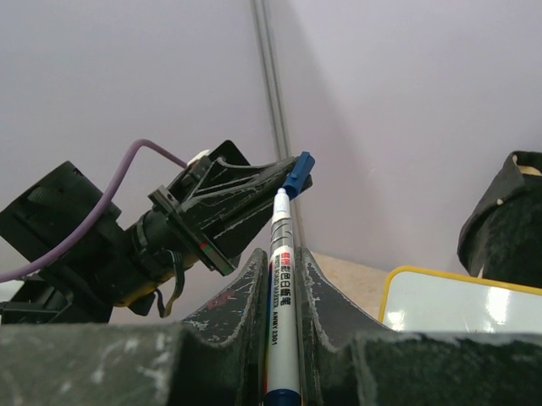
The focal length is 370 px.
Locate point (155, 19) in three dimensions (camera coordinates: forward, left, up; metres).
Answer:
(0.737, 0.227, 0.362)

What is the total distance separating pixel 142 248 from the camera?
0.969 ft

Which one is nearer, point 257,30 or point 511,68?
point 511,68

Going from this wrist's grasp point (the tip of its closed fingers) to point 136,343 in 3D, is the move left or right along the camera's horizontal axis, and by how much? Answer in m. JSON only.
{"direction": "left", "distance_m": 0.018}

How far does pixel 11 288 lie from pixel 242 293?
310mm

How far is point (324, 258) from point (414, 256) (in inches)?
10.19

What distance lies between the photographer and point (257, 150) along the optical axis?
947mm

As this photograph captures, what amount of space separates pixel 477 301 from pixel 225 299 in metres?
0.358

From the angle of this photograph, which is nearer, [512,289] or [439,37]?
[512,289]

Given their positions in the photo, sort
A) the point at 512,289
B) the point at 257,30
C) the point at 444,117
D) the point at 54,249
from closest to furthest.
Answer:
the point at 54,249
the point at 512,289
the point at 444,117
the point at 257,30

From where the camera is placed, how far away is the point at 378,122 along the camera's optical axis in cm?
78.4

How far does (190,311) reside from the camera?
0.864 meters

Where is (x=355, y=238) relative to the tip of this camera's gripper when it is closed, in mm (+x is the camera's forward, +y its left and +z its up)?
(785, -213, -71)

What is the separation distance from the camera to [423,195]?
76.8cm

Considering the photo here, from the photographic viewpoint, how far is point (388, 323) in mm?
410

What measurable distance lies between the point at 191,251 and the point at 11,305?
15.6 centimetres

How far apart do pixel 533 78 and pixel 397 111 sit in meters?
0.245

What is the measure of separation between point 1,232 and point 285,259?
0.255 metres

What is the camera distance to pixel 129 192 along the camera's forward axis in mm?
742

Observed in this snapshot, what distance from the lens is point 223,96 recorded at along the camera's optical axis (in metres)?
0.866

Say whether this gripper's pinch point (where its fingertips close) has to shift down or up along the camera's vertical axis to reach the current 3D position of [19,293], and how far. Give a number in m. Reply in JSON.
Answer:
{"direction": "down", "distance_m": 0.054}

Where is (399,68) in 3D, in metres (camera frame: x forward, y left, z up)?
(0.716, -0.257, 0.268)

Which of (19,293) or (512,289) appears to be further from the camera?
(512,289)

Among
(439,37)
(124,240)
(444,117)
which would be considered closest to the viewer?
(124,240)

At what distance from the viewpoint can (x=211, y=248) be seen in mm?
262

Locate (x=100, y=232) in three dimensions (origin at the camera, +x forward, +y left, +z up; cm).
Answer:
(29.3, 13.2, -2.3)

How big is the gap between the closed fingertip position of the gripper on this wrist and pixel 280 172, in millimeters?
97
